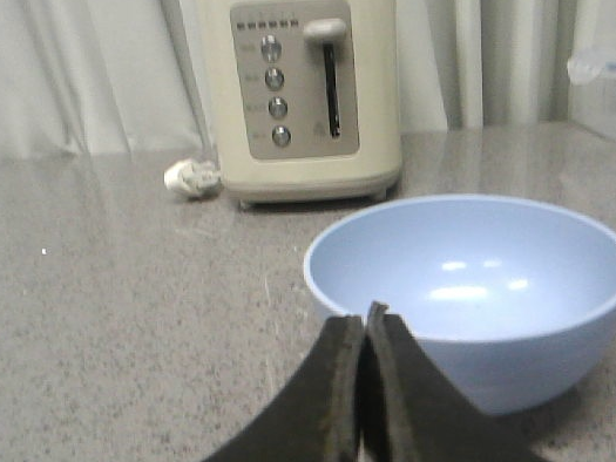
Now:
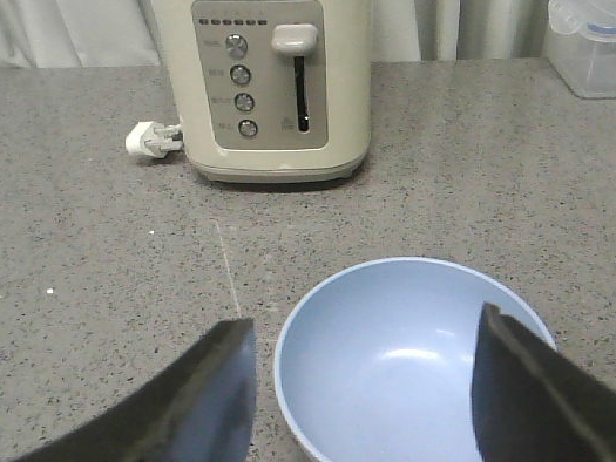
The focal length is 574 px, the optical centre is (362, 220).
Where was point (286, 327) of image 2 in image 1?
[318, 244]
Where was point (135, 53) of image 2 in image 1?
[180, 136]
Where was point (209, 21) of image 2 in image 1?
[245, 25]
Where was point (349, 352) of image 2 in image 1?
[388, 297]
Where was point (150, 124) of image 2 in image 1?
[189, 163]
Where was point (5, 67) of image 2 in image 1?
[60, 154]
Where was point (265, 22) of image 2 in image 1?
[297, 22]
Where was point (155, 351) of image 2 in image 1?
[177, 322]
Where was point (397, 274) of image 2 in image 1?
[436, 216]
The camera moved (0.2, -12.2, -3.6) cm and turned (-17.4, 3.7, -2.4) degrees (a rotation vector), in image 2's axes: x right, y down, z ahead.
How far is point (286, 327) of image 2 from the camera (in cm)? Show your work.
In image 1: (318, 244)
Lens distortion: small
Without the rotation = (318, 244) rotated by (17.4, -3.7, 2.4) degrees = (281, 63)
Parallax in y = 63 - 327 = -264 px
Pixels from centre = 63 - 220 = -157 px
Depth = (focal length * move down - pixels from centre * move ahead) / parallax = (574 * (-12.2) - (-157) * (-3.6)) / (-264) = (-7002.8 - 565.2) / (-264) = -7568 / (-264) = 28.7 cm
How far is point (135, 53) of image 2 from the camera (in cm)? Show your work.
In image 1: (180, 136)
Lens distortion: small
Without the rotation = (180, 136) rotated by (17.4, -3.7, 2.4) degrees = (125, -71)
Parallax in y = -71 - 53 = -124 px
Pixels from centre = -71 - 220 = -291 px
Depth = (focal length * move down - pixels from centre * move ahead) / parallax = (574 * (-12.2) - (-291) * (-3.6)) / (-124) = (-7002.8 - 1047.6) / (-124) = -8050.4 / (-124) = 64.9 cm
